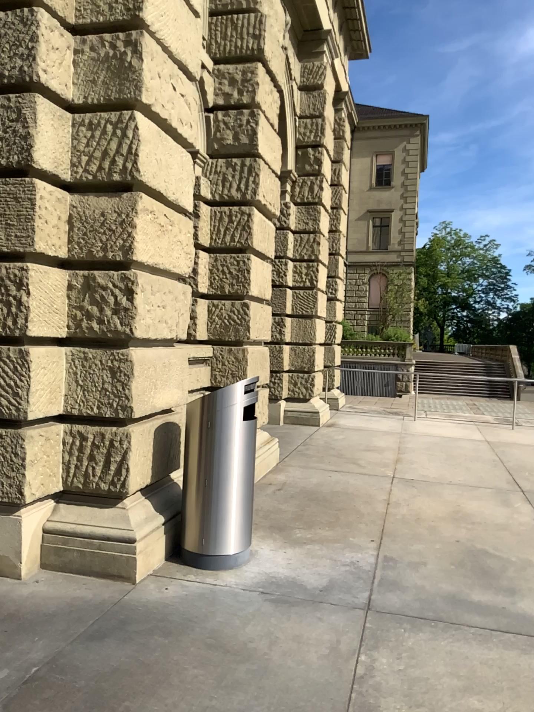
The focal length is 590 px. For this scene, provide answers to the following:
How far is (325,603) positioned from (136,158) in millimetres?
2991

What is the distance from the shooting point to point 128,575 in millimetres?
3652

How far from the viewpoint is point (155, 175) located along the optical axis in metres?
3.95

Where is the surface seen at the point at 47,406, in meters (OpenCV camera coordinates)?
(-1.41, 0.37, 3.77)

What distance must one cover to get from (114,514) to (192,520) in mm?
510

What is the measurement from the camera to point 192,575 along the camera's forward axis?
145 inches

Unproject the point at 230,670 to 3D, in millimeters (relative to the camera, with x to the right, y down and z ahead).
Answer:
(-161, 1474, 2682)

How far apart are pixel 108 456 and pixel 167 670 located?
5.02 ft

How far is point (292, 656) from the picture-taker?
2.82 m

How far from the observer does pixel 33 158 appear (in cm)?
367

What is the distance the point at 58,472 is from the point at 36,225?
159cm

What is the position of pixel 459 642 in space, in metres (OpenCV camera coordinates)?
(0.99, 1.50, 2.99)

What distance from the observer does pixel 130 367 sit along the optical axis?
390 cm

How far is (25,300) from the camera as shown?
3549 millimetres

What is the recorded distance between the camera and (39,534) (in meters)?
3.71

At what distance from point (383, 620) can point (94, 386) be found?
2271 millimetres

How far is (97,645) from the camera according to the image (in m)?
2.85
